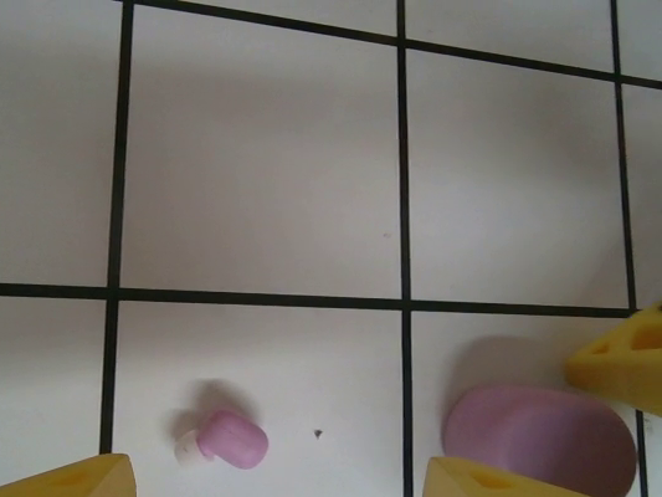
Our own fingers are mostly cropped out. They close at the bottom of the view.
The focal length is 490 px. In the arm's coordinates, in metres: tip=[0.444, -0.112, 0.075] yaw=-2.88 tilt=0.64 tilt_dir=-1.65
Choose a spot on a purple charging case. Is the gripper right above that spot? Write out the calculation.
Purple charging case: pixel (539, 441)
Spot straight below the gripper: (230, 438)
Error right in the picture ≈ 0.091 m
Error up in the picture ≈ -0.001 m
Picture right, in the arm's axes = (cos(yaw), sin(yaw)) = (cos(-2.88), sin(-2.88)) = (-0.966, -0.259)
Picture up, in the arm's axes = (-sin(yaw), cos(yaw)) = (0.259, -0.966)
Move = error right × picture right + error up × picture up = 0.091 × (-0.966, -0.259) + (-0.001) × (0.259, -0.966) = (-0.088, -0.023) m
Target = tip + move = (0.444, -0.112) + (-0.088, -0.023) = (0.356, -0.135) m
Length of the move = √((-0.088)² + (-0.023)²) = 0.091 m
Lined up (within 0.02 m)? 0.091 ≥ 0.02, so no
